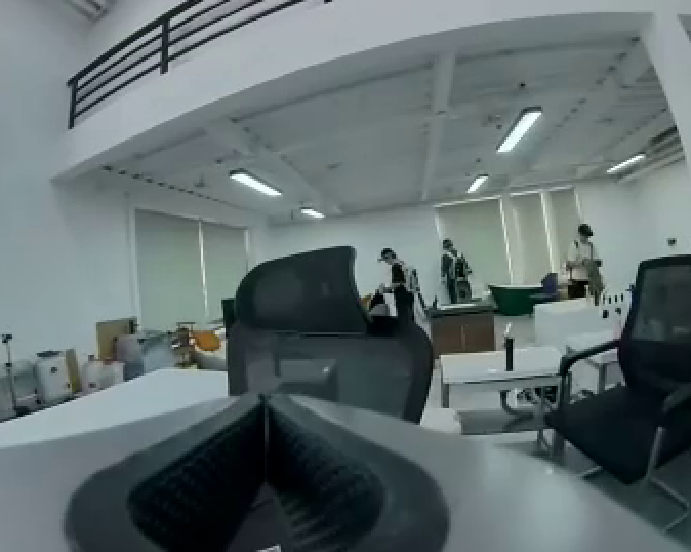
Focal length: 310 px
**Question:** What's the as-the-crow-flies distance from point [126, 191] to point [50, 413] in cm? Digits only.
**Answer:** 354

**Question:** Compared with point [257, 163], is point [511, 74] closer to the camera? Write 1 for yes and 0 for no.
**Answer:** 1

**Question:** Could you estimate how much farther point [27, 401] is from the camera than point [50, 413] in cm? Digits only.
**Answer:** 109

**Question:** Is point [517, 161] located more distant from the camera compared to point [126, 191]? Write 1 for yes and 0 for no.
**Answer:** 1

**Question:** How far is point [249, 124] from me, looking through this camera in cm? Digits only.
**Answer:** 260

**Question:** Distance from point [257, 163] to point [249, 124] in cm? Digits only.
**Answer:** 99

